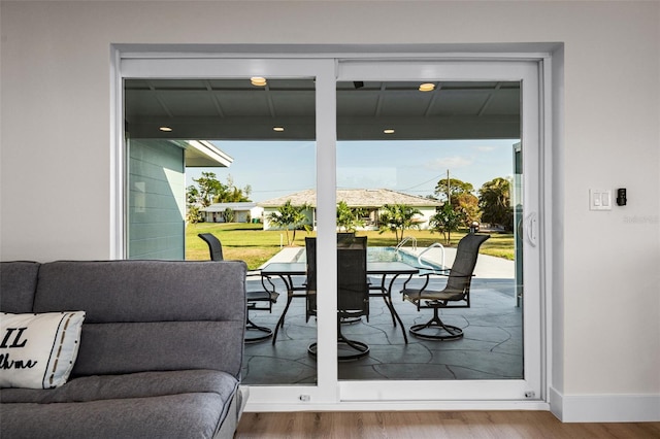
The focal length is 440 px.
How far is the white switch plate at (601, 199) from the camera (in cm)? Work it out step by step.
Edges: (589, 199), (611, 199)
Actual size ≈ 13.3 cm
Size in the image = 611 − 589 = 22 px
Depth = focal length × actual size / size in the image = 440 × 13.3 / 22 = 266.0 cm
